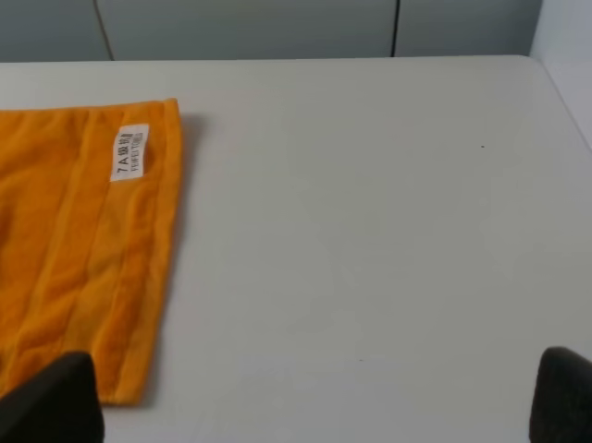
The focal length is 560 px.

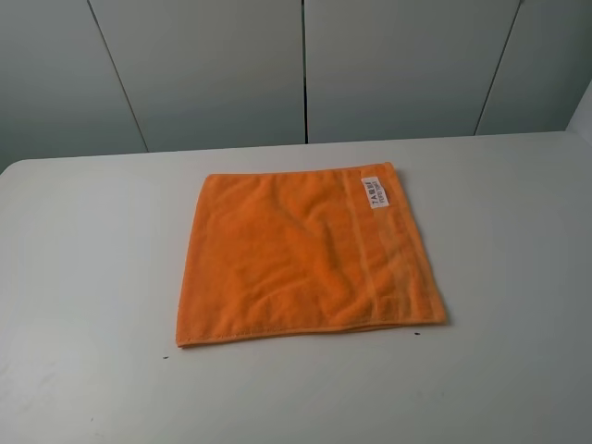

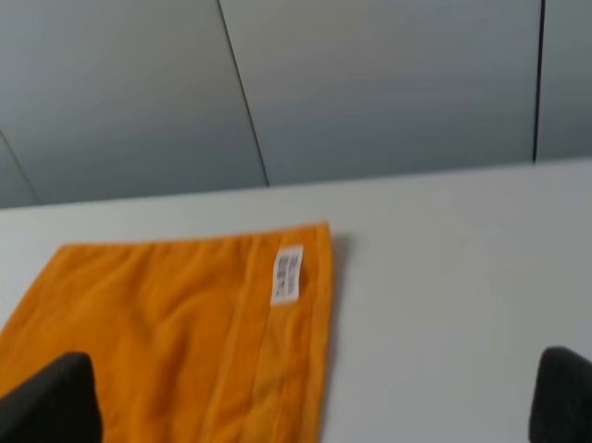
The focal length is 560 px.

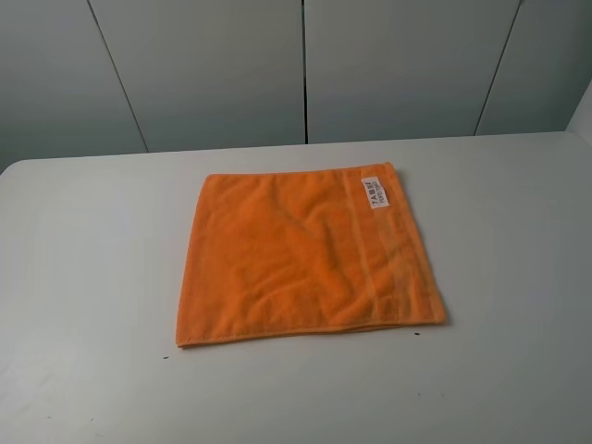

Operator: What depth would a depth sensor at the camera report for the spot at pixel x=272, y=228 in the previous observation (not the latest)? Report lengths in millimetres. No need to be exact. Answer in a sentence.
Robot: It's roughly 623mm from the lens.
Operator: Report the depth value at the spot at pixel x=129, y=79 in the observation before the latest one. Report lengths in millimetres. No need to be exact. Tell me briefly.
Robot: Looks like 753mm.
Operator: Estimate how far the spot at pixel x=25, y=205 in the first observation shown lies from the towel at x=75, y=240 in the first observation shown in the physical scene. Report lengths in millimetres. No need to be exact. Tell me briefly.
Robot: About 62mm.
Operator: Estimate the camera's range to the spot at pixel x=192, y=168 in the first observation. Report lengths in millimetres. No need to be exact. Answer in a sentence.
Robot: The depth is 505mm.
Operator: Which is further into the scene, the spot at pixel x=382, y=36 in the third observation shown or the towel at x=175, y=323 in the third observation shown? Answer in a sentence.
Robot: I'd go with the spot at pixel x=382, y=36 in the third observation shown.
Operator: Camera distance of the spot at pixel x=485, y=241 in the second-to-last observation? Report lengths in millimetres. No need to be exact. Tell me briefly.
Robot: Looks like 565mm.
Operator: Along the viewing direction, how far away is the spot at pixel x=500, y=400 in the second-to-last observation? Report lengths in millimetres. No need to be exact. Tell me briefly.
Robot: Close to 437mm.
